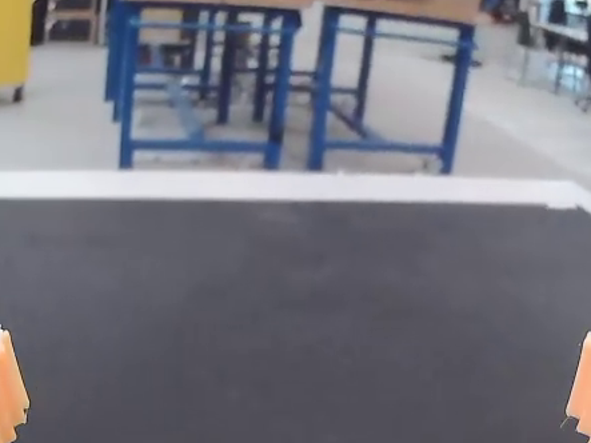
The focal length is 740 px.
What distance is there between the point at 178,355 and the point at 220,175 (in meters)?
0.513

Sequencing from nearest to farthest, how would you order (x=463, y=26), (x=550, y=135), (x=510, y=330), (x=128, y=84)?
(x=510, y=330) < (x=128, y=84) < (x=463, y=26) < (x=550, y=135)

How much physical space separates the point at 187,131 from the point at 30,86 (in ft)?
6.431

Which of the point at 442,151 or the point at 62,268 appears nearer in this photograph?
the point at 62,268

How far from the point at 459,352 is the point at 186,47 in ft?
15.812

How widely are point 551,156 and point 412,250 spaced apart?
425.5 cm

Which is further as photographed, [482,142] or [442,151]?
[482,142]

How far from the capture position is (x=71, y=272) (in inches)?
28.80

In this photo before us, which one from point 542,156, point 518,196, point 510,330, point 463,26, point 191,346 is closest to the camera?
point 191,346

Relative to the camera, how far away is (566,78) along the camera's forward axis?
738.2cm

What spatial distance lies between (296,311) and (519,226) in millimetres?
463

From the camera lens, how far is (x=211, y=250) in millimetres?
831

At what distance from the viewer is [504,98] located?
6750 mm

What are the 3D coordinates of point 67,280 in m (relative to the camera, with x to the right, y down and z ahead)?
(-0.231, 0.060, 0.714)

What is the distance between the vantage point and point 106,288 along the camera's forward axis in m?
0.709

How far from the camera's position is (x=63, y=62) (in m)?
5.830

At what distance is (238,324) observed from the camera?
677 mm

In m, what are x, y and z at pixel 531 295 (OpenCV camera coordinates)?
(0.271, 0.085, 0.808)

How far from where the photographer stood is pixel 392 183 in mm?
1155

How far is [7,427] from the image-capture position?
11.6 centimetres

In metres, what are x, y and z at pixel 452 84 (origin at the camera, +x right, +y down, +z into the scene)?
(0.788, -0.688, 3.580)

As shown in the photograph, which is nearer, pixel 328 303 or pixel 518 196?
pixel 328 303

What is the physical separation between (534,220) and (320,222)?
0.348 meters
